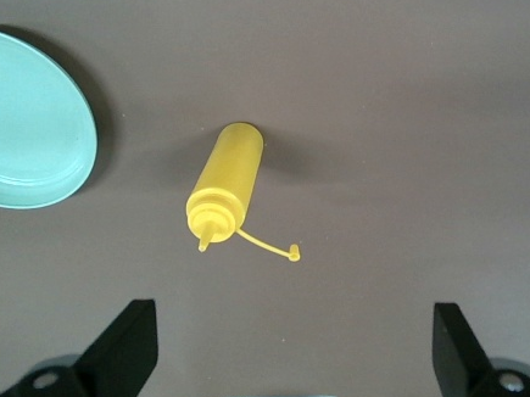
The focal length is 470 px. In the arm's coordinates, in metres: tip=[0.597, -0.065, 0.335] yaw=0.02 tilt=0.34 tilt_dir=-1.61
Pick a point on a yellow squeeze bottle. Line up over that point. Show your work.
Yellow squeeze bottle: at (243, 152)
Where the gripper would land: (320, 66)
Gap right in the image ~ -0.067 m
Gap up in the image ~ -0.062 m
Image right, in the arm's axes = (cos(yaw), sin(yaw)) = (cos(0.02), sin(0.02)) = (1.000, 0.020)
Image up, in the arm's axes = (-sin(yaw), cos(yaw)) = (-0.020, 1.000)
Move = gap right * image right + gap up * image up = -0.067 * (1.000, 0.020) + (-0.062) * (-0.020, 1.000) = (-0.066, -0.063) m
Goal = tip + move = (0.597, -0.065) + (-0.066, -0.063) = (0.531, -0.128) m
Distance to move = sqrt((-0.066)**2 + (-0.063)**2) = 0.091 m
Lined up before moving (within 0.02 m)? 0.091 >= 0.02, so no
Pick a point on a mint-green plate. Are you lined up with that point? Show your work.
Mint-green plate: at (17, 139)
Where the gripper would land: (320, 66)
Gap right in the image ~ -0.294 m
Gap up in the image ~ -0.068 m
Image right, in the arm's axes = (cos(yaw), sin(yaw)) = (cos(0.02), sin(0.02)) = (1.000, 0.020)
Image up, in the arm's axes = (-sin(yaw), cos(yaw)) = (-0.020, 1.000)
Move = gap right * image right + gap up * image up = -0.294 * (1.000, 0.020) + (-0.068) * (-0.020, 1.000) = (-0.293, -0.074) m
Goal = tip + move = (0.597, -0.065) + (-0.293, -0.074) = (0.304, -0.139) m
Distance to move = sqrt((-0.293)**2 + (-0.074)**2) = 0.302 m
Lined up (within 0.02 m)? 0.302 >= 0.02, so no
